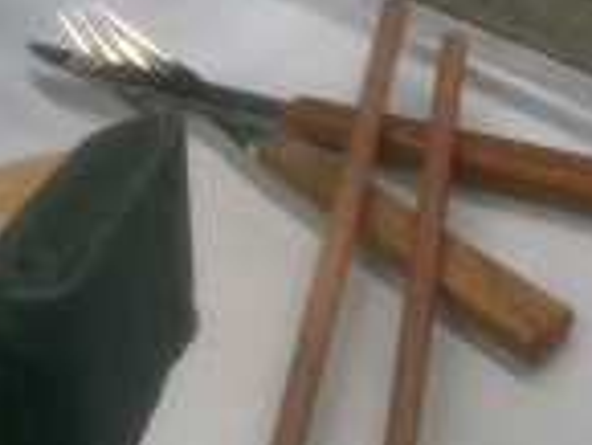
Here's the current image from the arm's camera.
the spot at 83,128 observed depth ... 291 millimetres
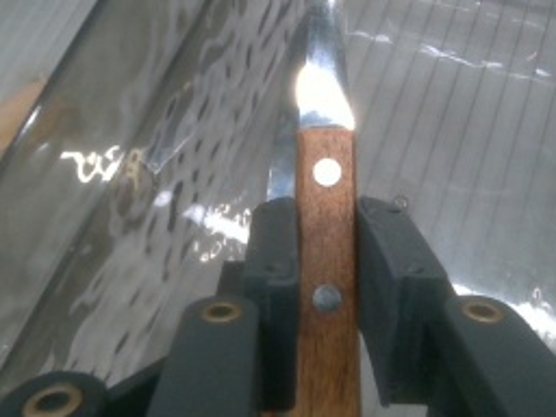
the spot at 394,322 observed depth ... 70 millimetres
